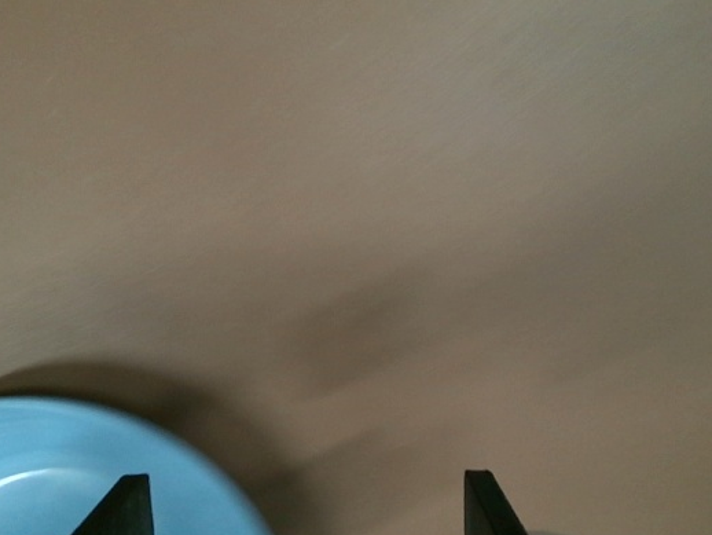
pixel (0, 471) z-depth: 210 mm.
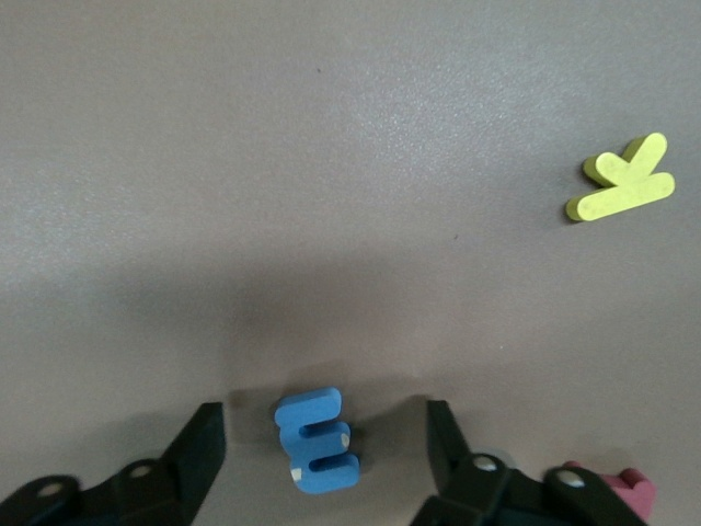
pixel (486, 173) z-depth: 148 mm.
